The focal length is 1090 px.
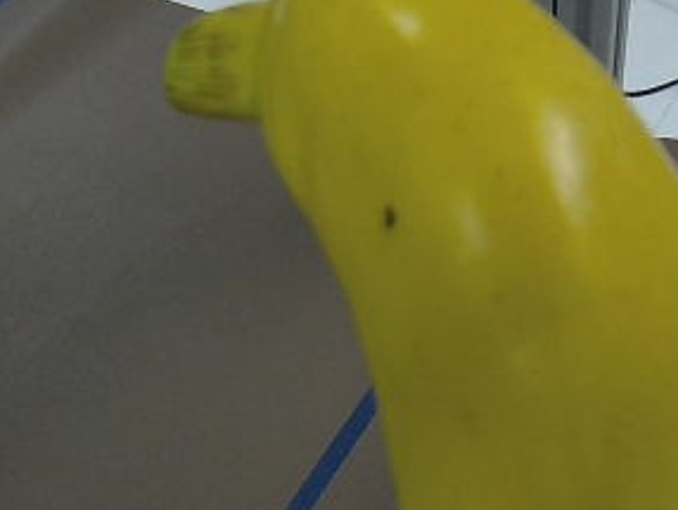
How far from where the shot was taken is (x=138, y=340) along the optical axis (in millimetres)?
553

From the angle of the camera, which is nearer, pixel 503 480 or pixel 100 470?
pixel 503 480

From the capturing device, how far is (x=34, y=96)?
0.699 m

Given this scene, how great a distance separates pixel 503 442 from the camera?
10.9 cm

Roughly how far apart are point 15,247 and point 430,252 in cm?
52.2

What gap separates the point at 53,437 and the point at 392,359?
1.393 ft

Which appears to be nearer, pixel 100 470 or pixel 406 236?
pixel 406 236

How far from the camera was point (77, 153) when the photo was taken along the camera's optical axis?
65.7 cm

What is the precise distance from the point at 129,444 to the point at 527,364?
42.3cm

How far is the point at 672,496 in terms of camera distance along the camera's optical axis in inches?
4.08

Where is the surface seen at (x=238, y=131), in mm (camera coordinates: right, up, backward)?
(-57, 71, -657)

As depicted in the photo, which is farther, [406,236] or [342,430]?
[342,430]

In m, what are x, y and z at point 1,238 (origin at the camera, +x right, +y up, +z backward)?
(-0.177, 0.008, -0.613)

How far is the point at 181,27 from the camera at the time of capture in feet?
2.403

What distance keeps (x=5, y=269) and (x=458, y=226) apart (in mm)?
516

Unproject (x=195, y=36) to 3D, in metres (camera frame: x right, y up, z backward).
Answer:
(-0.022, 0.034, -0.181)

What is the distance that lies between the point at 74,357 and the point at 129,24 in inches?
10.85

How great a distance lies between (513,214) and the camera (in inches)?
4.42

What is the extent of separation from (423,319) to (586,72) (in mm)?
35

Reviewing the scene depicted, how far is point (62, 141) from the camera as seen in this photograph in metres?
0.665

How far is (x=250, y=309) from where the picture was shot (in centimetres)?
55.9
